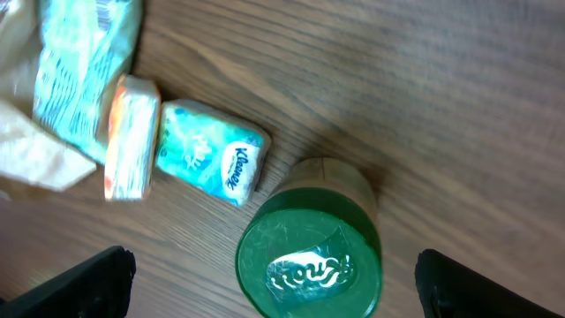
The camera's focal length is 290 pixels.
Suppose both were swapped for identical balls at the same spots. Which ball would appear tinier, the teal packet seen at column 213, row 147 or the green cap seen at column 309, row 269?
A: the green cap
B: the teal packet
Answer:
B
Trading the positions of the teal packet seen at column 213, row 147 and the green cap seen at column 309, row 269, which of them, the green cap seen at column 309, row 269 or the teal packet seen at column 213, row 147, moves to the right?
A: the green cap
B: the teal packet
Answer:
B
Reading the image from left to right, which do you come to first, the teal packet seen at column 213, row 147 or the green cap seen at column 309, row 269?
A: the teal packet
B: the green cap
Answer:
A
